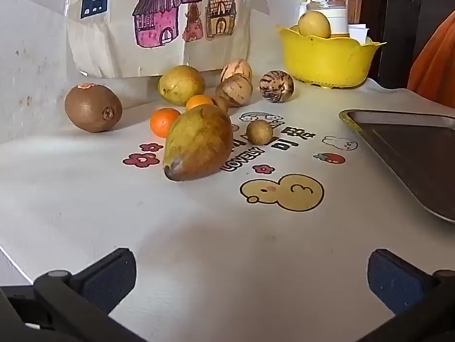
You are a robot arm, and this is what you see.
Prompt: With the yellow bowl at <312, 59> in the right hand and the kiwi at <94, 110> in the left, each pinched across its width, which hand has the larger gap between its fingers, right arm or left arm?
Response: Right arm

Prompt: Does the kiwi need a bigger clear spot on the shelf than the yellow bowl at <312, 59> before the robot sets it down?
Response: No

Prompt: Would it be wrong to say the yellow bowl at <312, 59> is in the left half of the picture?
Response: Yes

